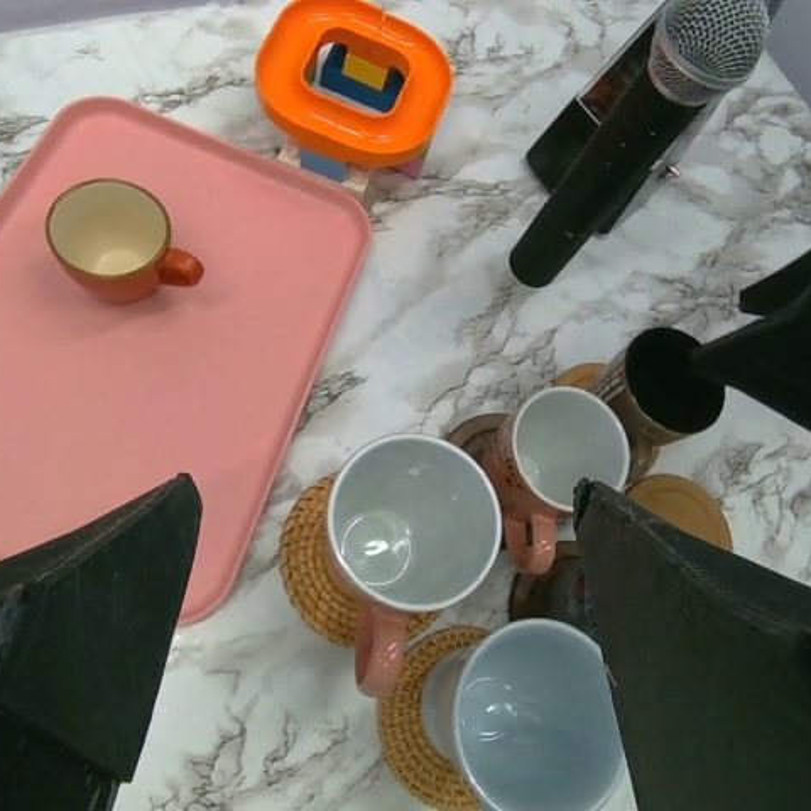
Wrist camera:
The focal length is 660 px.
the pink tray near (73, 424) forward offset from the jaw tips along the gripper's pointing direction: 15.7 centimetres
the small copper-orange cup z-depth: 36.8 centimetres
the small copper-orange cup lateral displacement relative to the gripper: left: 16.1 centimetres
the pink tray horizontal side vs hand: left
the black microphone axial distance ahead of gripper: 27.2 centimetres
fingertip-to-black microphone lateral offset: right: 11.8 centimetres
